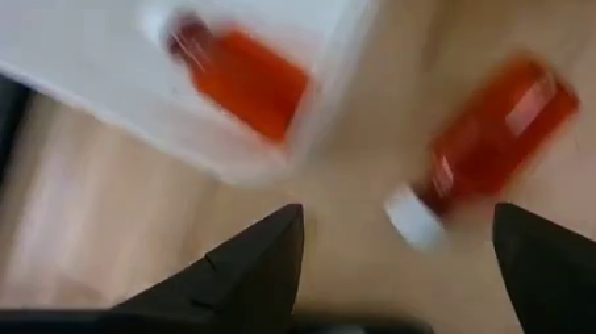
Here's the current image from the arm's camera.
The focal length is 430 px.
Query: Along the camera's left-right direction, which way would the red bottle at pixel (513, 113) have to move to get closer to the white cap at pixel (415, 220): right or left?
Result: left
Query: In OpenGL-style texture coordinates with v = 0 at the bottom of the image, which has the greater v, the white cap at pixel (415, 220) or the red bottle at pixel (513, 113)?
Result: the red bottle
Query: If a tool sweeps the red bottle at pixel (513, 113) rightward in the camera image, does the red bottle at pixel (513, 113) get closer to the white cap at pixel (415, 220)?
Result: no
